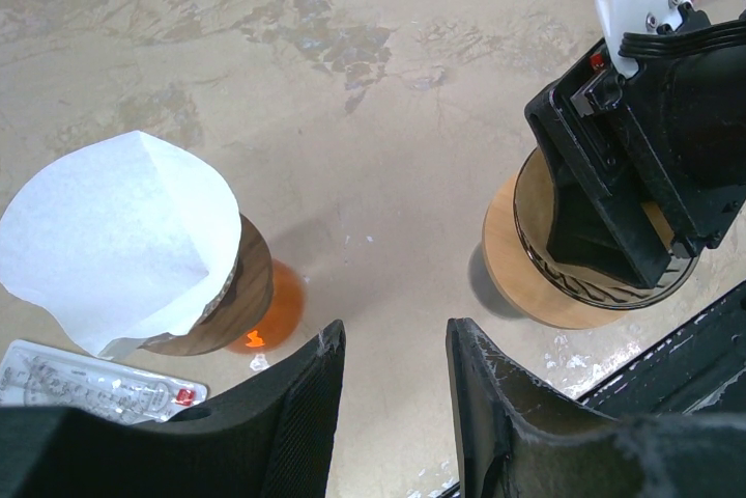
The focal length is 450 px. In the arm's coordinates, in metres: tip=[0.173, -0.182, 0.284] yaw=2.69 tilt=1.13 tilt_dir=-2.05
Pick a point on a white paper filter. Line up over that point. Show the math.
White paper filter: pixel (115, 248)
Spot straight below the gripper: (400, 369)
Error right in the picture ≈ -0.154 m
Error up in the picture ≈ 0.052 m
Picture right, in the arm's axes = (cos(yaw), sin(yaw)) = (cos(2.69), sin(2.69)) = (-0.900, 0.436)
Picture up, in the arm's axes = (-sin(yaw), cos(yaw)) = (-0.436, -0.900)
Move = error right · picture right + error up · picture up = -0.154 · (-0.900, 0.436) + 0.052 · (-0.436, -0.900) = (0.116, -0.114) m
New position = tip + move = (0.173, -0.182) + (0.116, -0.114) = (0.289, -0.296) m
Length of the move = √(0.116² + (-0.114)²) = 0.163 m
Already lined up (within 0.02 m)? 0.163 ≥ 0.02, so no
